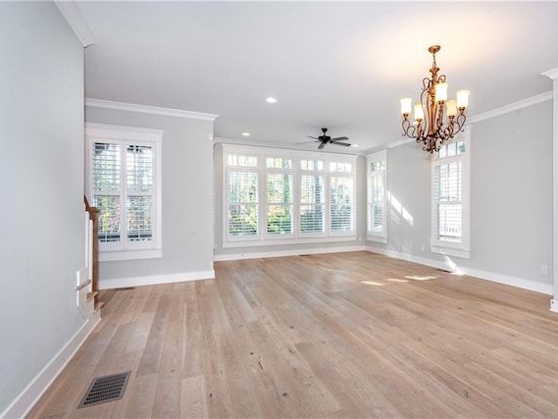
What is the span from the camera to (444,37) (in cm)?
248

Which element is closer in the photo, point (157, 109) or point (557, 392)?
point (557, 392)

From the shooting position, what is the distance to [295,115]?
4753 mm

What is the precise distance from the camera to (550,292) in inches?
148

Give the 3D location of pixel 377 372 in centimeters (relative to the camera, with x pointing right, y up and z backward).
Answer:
(75, -123, -203)

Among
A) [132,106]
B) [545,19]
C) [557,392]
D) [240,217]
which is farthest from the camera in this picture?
[240,217]

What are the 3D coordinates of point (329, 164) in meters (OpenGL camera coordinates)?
(1.47, 1.29, -7.67)

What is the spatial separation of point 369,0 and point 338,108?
237 cm

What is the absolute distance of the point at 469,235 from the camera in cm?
489

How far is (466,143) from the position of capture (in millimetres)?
4917

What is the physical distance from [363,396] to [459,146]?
16.6 feet

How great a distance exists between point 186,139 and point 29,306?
3.43m

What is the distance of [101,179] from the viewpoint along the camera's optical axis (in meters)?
4.26

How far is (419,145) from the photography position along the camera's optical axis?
5.91 meters

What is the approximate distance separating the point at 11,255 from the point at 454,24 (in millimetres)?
3671

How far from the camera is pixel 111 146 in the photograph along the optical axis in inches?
170

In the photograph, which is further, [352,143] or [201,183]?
[352,143]

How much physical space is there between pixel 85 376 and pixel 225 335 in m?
1.10

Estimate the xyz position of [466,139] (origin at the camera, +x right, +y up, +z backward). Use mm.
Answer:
(3503, 1299, -4917)

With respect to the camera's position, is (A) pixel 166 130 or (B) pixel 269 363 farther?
(A) pixel 166 130

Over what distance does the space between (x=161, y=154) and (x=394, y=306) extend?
13.8 feet

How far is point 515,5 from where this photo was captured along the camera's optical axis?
206 centimetres

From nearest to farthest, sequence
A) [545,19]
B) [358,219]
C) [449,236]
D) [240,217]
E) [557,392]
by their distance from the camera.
1. [557,392]
2. [545,19]
3. [449,236]
4. [240,217]
5. [358,219]
